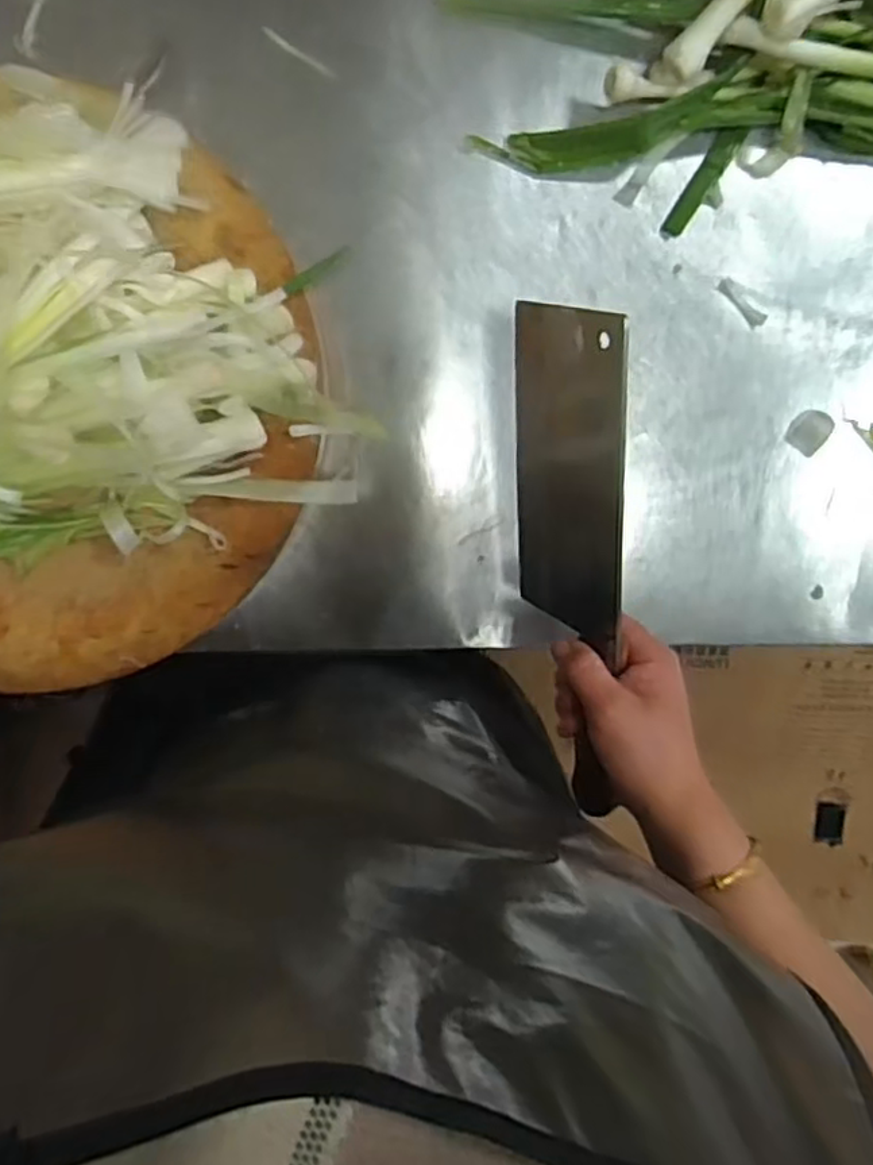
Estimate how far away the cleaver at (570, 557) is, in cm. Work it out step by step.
Endpoints: (576, 309), (576, 802)
Actual span ≈ 29.0 cm
Span in the image = 802 − 309 = 493 px
Focal length ≈ 820 px
Depth = focal length × actual span ÷ span in the image = 820 × 29.0 ÷ 493 = 48.2 cm
